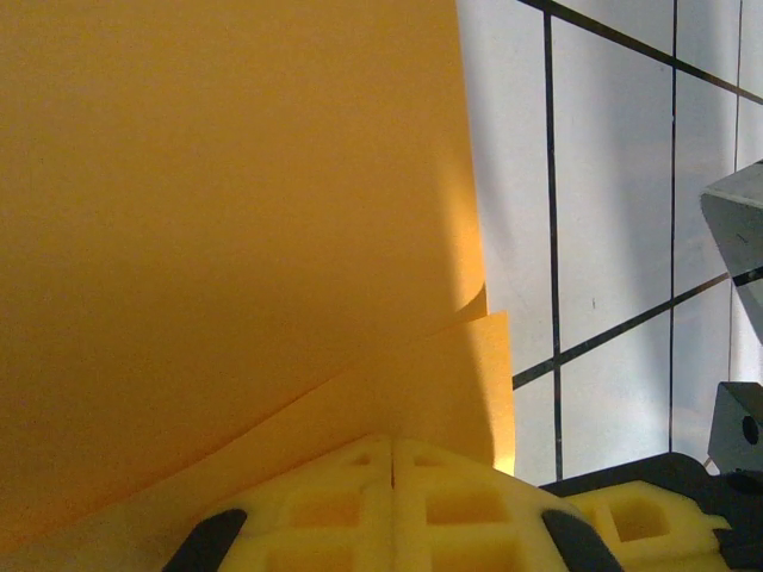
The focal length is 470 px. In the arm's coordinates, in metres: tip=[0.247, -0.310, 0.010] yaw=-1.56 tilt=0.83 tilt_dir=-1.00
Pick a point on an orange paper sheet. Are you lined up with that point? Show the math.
Orange paper sheet: pixel (438, 390)
Where the gripper would land if lowered vertically: (379, 457)
Error right in the image ≈ 0.014 m
Error up in the image ≈ 0.012 m
Image right, in the arm's axes = (cos(yaw), sin(yaw)) = (cos(-1.56), sin(-1.56)) = (0.011, -1.000)
Image up, in the arm's axes = (-sin(yaw), cos(yaw)) = (1.000, 0.011)
Move = error right × image right + error up × image up = 0.014 × (0.011, -1.000) + 0.012 × (1.000, 0.011) = (0.012, -0.014) m
New position = tip + move = (0.247, -0.310) + (0.012, -0.014) = (0.259, -0.324) m
Length of the move = √(0.012² + (-0.014)²) = 0.018 m
Lined up (within 0.02 m)? 0.018 < 0.02, so yes
